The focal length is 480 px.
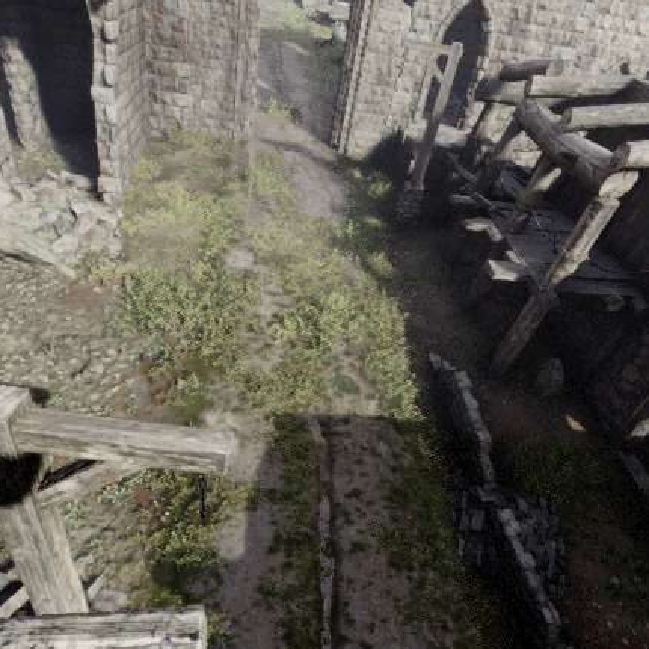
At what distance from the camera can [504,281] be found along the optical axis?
566 inches

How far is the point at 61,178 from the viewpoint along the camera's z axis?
1412 centimetres

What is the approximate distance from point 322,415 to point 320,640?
3983 mm

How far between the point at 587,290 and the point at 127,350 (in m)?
9.29

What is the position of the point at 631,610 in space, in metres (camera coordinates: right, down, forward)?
(4.85, 4.56, 7.32)

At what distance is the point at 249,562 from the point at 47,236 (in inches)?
370

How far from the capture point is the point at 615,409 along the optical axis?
33.3ft

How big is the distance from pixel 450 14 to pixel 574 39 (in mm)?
4550

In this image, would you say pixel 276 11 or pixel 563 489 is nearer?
pixel 563 489

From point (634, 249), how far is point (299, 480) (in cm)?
855

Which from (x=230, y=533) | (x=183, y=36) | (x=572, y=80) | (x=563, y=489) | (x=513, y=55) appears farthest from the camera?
(x=513, y=55)

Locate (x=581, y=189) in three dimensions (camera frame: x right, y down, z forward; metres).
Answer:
(6.41, -3.26, 12.86)

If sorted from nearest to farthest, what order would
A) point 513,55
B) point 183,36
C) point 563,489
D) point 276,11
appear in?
1. point 563,489
2. point 183,36
3. point 513,55
4. point 276,11

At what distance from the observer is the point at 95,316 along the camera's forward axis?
33.8 ft

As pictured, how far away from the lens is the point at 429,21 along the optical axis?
17345 millimetres

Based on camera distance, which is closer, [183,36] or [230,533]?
[230,533]

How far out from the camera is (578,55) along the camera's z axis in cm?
1960

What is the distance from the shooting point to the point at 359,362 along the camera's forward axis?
1049cm

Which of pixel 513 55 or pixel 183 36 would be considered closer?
pixel 183 36

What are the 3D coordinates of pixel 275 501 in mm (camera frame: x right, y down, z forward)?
(-811, 2918, 7534)

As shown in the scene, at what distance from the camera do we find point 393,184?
18.2m

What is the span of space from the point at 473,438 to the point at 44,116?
54.4 feet

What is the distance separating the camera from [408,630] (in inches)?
249
